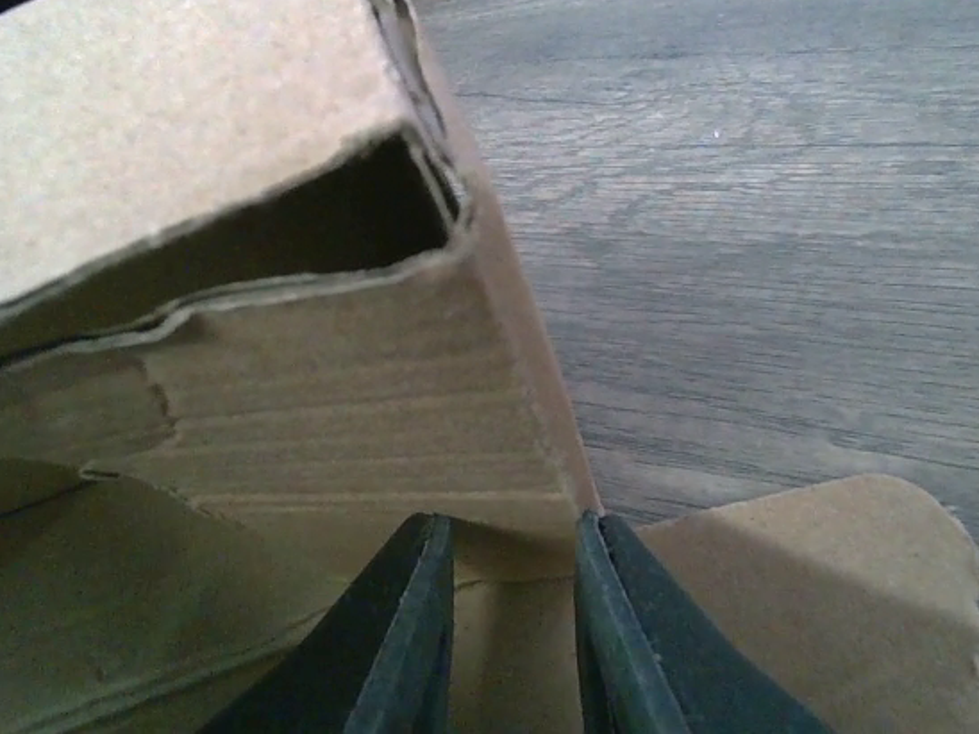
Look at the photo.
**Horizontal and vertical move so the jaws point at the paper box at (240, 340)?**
Left: 0.9 inches and up: 1.8 inches.

